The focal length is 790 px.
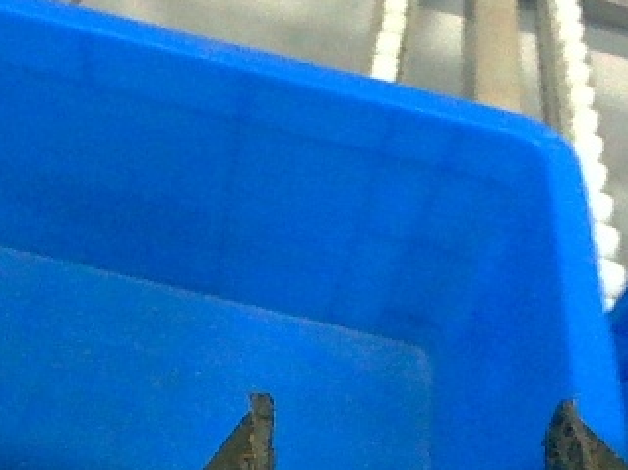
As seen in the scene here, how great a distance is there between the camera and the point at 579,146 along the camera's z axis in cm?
67.0

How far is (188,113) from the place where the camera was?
358 millimetres

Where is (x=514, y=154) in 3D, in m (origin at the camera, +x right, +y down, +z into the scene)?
(0.089, -0.035, 0.350)

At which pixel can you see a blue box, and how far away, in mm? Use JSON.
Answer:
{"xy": [186, 67], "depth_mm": 343}

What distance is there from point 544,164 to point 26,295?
0.28 metres

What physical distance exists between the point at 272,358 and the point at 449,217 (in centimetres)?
12.6

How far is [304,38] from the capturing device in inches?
40.65

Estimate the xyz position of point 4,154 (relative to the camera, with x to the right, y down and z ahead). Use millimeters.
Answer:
(-151, -39, 392)

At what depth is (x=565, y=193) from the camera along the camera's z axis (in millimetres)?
326

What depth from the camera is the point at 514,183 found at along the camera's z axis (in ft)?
1.18

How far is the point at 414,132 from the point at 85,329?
20.4 cm

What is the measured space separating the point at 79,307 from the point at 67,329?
1.4 centimetres

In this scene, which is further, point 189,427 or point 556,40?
point 556,40

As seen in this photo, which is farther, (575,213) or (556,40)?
(556,40)

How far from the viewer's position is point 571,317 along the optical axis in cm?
28.2

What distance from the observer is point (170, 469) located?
0.38 metres

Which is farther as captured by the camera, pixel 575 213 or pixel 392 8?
pixel 392 8

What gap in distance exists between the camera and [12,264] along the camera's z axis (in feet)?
1.44
